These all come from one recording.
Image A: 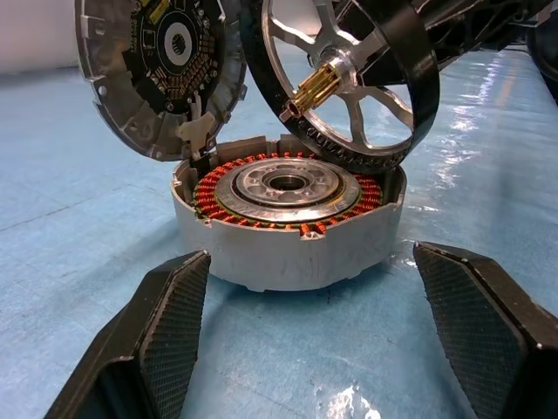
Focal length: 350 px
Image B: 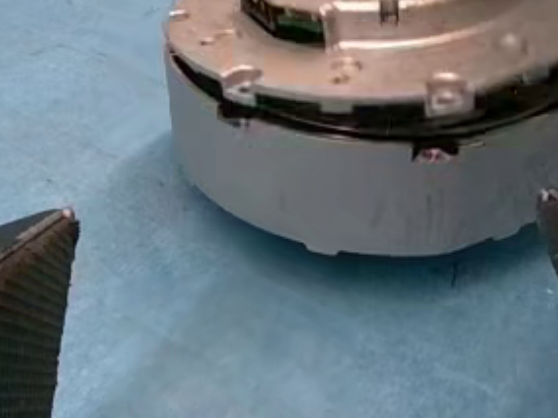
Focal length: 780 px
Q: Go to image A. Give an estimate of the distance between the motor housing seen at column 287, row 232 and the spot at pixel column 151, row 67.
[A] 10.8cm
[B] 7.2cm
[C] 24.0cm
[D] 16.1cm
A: B
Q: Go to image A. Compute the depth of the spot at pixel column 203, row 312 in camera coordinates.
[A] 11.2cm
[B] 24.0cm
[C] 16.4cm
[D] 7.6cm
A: A
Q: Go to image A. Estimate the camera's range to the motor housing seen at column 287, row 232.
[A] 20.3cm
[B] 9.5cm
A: B
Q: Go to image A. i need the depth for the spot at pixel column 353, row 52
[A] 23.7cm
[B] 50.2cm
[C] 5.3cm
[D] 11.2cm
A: D
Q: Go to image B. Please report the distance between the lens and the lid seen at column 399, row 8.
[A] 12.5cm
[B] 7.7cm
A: A
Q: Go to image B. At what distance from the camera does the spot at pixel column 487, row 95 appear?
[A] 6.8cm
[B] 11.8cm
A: B
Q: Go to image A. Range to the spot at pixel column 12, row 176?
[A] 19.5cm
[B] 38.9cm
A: A
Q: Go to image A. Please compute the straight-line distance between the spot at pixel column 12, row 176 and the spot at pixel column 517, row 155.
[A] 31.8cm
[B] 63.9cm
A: A
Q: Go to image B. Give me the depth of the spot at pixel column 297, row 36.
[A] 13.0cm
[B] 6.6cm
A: A
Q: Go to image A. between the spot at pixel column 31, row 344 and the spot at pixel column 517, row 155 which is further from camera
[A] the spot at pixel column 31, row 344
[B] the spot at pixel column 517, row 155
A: B
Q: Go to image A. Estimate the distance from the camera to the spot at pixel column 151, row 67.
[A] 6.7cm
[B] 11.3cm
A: B
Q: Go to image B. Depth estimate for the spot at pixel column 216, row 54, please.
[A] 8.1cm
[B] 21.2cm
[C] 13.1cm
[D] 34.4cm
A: C
